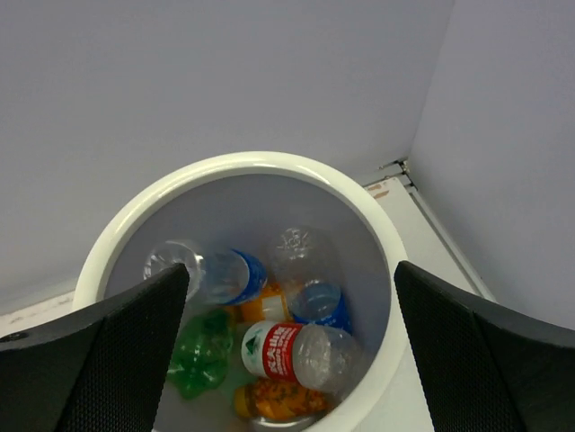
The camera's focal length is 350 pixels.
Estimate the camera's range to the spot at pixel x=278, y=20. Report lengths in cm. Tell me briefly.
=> About 39.0 centimetres from the camera.
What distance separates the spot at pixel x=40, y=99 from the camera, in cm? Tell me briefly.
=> Somewhere near 36.3 centimetres.
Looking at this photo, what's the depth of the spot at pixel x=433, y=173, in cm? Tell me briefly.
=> Somewhere near 63.0 centimetres.
